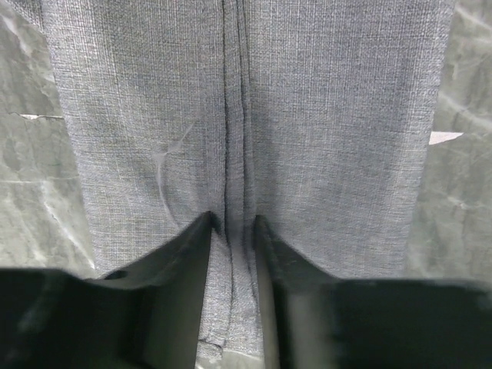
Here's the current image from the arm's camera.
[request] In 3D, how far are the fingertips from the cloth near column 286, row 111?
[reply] 2.3 in.
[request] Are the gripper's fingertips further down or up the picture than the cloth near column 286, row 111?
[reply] Down.
